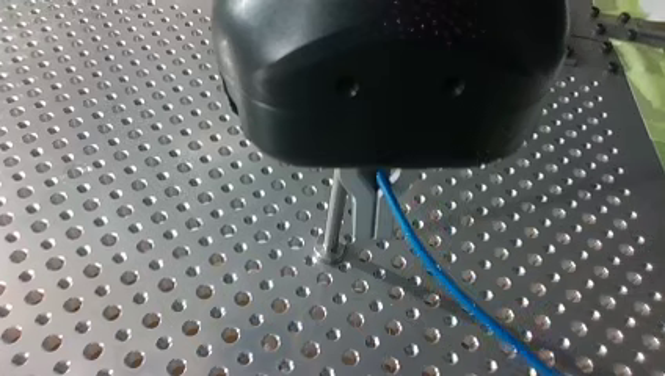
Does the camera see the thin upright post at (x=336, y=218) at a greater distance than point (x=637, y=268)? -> no
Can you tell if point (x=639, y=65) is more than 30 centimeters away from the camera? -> yes
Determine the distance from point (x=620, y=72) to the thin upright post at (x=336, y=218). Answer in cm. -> Somewhere around 32.0 centimeters.
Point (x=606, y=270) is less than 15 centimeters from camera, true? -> no
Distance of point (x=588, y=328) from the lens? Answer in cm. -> That's 26.0 centimeters.
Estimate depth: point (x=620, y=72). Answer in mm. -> I'd estimate 412 millimeters.
